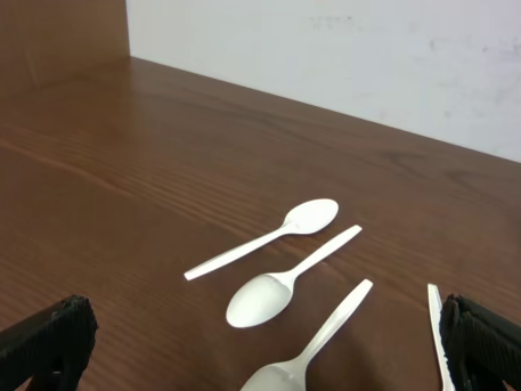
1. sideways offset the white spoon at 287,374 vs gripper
right 1.7cm
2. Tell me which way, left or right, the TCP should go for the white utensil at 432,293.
right
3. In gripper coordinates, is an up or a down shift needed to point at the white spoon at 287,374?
down
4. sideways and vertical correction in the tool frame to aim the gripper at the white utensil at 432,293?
right 14.6cm; down 15.1cm
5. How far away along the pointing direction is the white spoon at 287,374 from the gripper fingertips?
9.5cm
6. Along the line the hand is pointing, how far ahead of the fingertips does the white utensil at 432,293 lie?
17.5cm
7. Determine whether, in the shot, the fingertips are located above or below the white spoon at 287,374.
above
